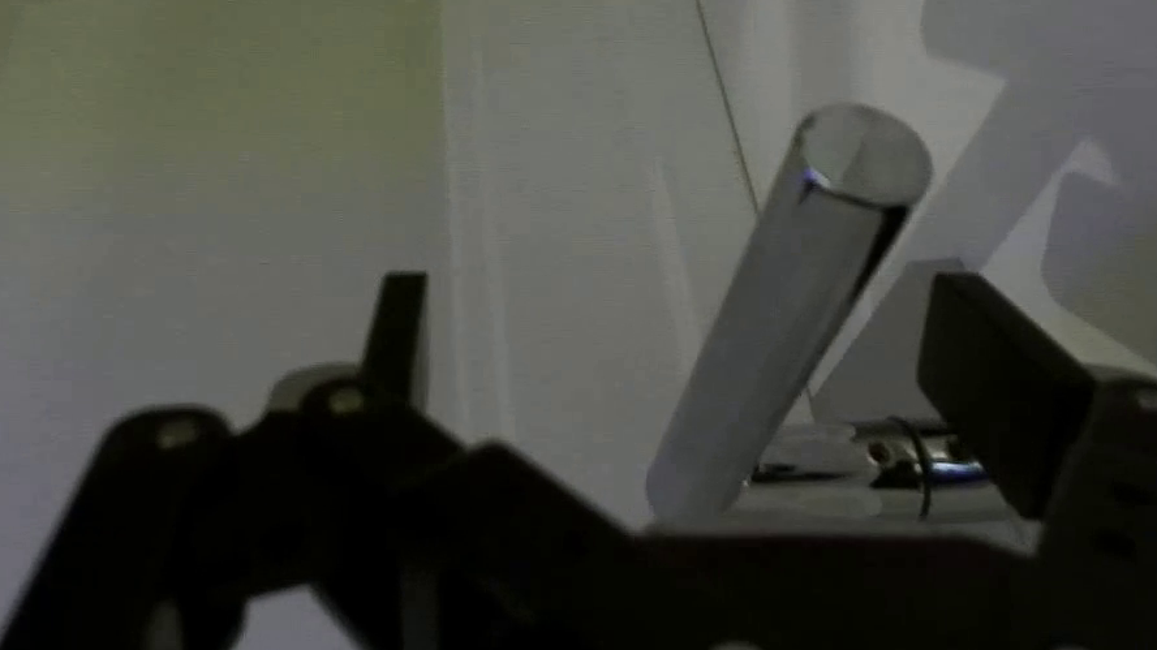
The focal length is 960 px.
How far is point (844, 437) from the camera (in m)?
0.201
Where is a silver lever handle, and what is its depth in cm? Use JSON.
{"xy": [850, 185], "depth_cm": 11.6}
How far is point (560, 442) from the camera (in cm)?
28.4
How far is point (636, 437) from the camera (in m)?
0.282
